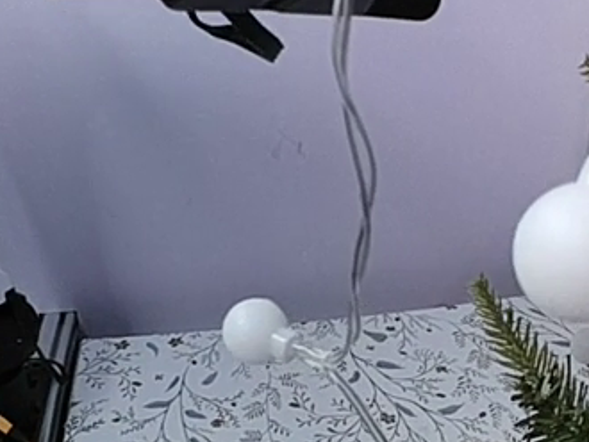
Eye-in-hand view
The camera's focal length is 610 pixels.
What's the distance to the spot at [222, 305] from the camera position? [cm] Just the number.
78.7
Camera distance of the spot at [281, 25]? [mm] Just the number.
667
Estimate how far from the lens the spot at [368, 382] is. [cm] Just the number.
62.6
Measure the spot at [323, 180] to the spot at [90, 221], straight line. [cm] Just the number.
29.0
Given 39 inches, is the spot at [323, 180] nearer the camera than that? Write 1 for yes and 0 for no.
1
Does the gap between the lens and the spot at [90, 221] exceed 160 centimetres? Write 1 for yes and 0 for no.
0
